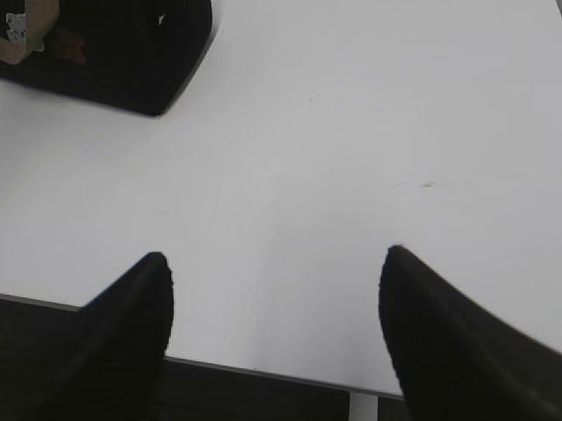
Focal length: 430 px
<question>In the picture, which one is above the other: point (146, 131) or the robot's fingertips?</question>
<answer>point (146, 131)</answer>
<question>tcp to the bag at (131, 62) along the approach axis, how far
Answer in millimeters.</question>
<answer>318mm</answer>
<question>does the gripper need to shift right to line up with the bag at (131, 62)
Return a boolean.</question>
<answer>false</answer>
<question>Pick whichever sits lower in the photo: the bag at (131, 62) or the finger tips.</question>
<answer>the finger tips</answer>
